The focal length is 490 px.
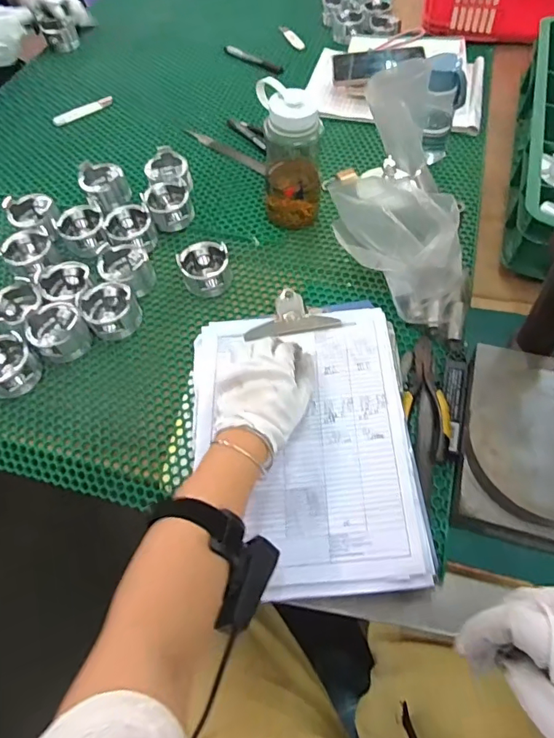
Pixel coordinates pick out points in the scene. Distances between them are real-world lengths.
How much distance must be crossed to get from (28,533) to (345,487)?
1599mm

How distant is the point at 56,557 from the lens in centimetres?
185.4

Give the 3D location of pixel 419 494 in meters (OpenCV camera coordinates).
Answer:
(0.142, 0.123, 0.486)

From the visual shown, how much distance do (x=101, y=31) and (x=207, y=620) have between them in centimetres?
120.7

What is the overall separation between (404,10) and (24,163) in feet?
2.961

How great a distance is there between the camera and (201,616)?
0.348 m

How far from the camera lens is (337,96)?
819mm

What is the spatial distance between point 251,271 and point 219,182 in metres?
0.189

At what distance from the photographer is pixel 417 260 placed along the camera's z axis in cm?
48.9

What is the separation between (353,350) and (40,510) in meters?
1.565

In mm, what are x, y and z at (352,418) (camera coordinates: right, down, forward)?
(83, 52, 531)

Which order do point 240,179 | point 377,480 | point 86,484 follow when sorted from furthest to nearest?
point 240,179 → point 86,484 → point 377,480

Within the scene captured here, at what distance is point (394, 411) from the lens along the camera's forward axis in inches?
20.68

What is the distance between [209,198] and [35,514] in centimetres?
143.5

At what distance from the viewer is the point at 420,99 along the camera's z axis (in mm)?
629

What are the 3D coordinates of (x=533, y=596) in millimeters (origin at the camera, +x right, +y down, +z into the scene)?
(172, 151, 328)

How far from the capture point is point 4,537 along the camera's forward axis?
1.699m

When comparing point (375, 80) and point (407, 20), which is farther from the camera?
point (407, 20)

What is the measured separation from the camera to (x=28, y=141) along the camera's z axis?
84.1 centimetres

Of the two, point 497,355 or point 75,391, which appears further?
point 75,391

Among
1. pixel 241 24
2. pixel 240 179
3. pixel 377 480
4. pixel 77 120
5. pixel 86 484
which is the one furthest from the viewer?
pixel 241 24

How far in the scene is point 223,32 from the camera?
38.90 inches
